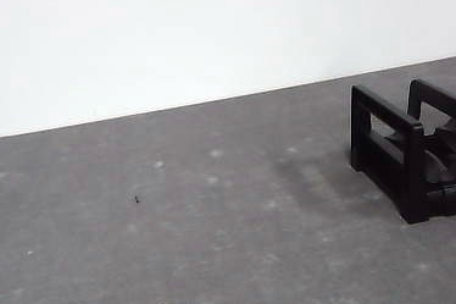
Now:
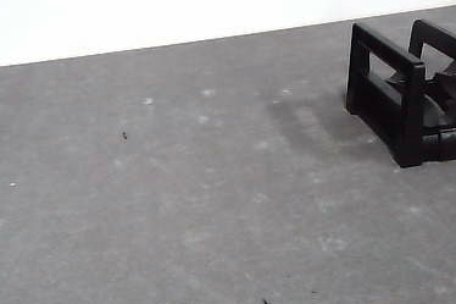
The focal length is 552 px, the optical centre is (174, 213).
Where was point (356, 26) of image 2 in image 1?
[355, 88]
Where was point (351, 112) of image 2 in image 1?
[356, 169]
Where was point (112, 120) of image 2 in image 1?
[125, 184]
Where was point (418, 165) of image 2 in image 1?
[425, 221]
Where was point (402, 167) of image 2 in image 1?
[410, 224]
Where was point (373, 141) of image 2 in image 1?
[379, 197]
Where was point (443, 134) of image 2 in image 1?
[446, 190]
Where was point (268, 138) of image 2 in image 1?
[277, 197]
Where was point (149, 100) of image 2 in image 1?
[159, 163]
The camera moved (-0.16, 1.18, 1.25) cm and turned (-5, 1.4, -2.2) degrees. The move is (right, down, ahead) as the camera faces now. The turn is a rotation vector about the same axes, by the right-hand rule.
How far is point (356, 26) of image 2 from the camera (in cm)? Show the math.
Match in image 1: (355, 88)
Lens distortion: small
Without the rotation = (355, 88) rotated by (5, -1.4, 2.2) degrees = (350, 44)
Parallax in y = 44 - 26 = 18 px
Pixels from centre = 44 - 213 = -169 px
Depth = (focal length * move down - pixels from centre * move ahead) / parallax = (552 * 1.18 - (-169) * 1.25) / 18 = (651.36 - (-211.25)) / 18 = 862.61 / 18 = 47.9 cm
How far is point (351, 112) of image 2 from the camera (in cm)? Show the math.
Match in image 1: (356, 169)
Lens distortion: small
Without the rotation = (356, 169) rotated by (5, -1.4, 2.2) degrees = (345, 127)
Parallax in y = 127 - 112 = 15 px
Pixels from centre = 127 - 213 = -86 px
Depth = (focal length * move down - pixels from centre * move ahead) / parallax = (552 * 1.18 - (-86) * 1.25) / 15 = (651.36 - (-107.5)) / 15 = 758.86 / 15 = 50.6 cm
